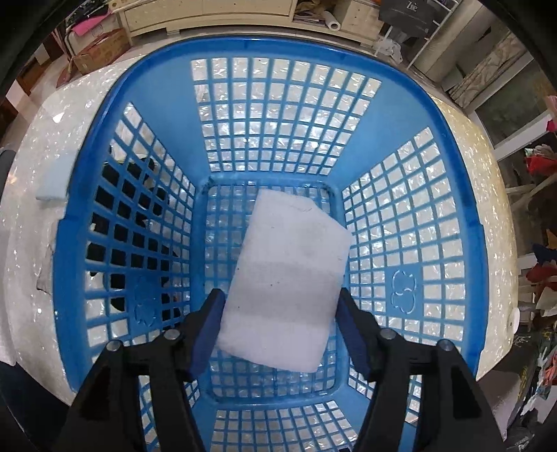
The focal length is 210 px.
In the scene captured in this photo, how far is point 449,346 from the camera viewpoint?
55mm

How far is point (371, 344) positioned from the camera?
66mm

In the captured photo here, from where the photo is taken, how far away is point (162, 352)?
5.8 cm
